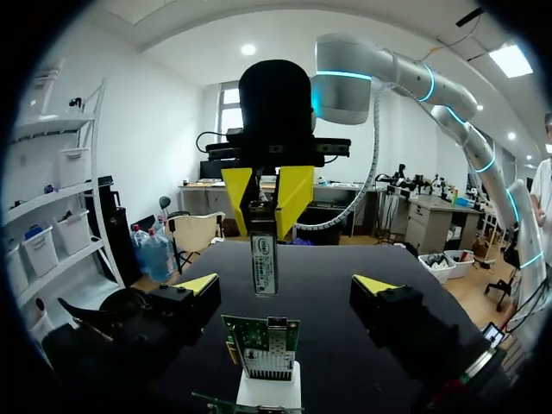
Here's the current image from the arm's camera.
Distance from camera to pixel (432, 150): does it exceed 70 inches?
Answer: yep
What's the as-the-crow-flies distance from the module @ (264, 259) to pixel (210, 218)?
Answer: 51.2 inches
Given 10 inches, is the module @ (264, 259) nearer the camera than that?
Answer: yep
Now determine: pixel (330, 322) or pixel (210, 218), which is farther from the camera?
Answer: pixel (210, 218)
How far is it from pixel (164, 178) over to pixel (353, 341)?
Answer: 106.4 inches
Range to pixel (164, 178)?
Answer: 83.5 inches
